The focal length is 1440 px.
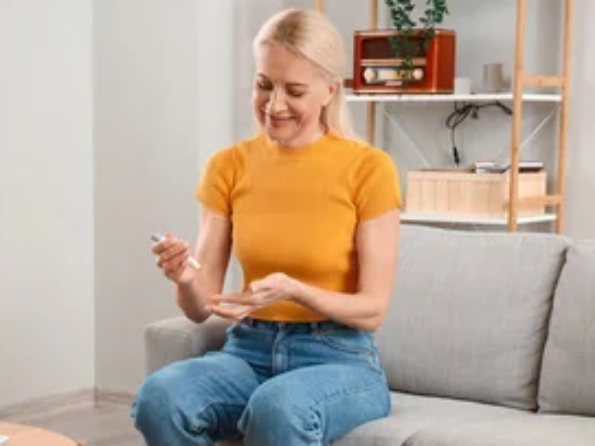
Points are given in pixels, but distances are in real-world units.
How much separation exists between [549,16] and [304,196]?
7.00ft

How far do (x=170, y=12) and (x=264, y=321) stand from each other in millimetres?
2233

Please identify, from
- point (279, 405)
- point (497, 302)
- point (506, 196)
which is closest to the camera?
point (279, 405)

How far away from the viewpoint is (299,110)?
2.91 meters

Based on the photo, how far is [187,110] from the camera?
494 centimetres

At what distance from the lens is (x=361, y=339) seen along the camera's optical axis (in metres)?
2.95

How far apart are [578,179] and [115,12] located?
5.56ft

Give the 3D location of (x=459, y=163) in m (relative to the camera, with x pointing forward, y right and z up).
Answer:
(4.99, 0.56, 0.20)

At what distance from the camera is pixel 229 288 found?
517cm

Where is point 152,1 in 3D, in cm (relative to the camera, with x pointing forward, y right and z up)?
(498, -50, 76)

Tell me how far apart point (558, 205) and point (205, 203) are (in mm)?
1983

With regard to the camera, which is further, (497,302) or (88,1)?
(88,1)

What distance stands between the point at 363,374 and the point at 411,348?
0.39m

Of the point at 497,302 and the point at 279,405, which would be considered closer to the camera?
the point at 279,405

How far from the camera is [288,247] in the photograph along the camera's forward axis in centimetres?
292

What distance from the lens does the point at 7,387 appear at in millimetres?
4802

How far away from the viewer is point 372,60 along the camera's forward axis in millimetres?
4773

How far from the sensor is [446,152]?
5.01 meters

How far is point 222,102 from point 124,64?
370mm

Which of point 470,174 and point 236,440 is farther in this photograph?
point 470,174

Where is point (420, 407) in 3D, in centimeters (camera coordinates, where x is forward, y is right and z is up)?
(308, 26, -40)

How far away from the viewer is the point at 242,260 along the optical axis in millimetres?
2987

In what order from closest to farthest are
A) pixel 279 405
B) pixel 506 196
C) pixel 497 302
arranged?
1. pixel 279 405
2. pixel 497 302
3. pixel 506 196
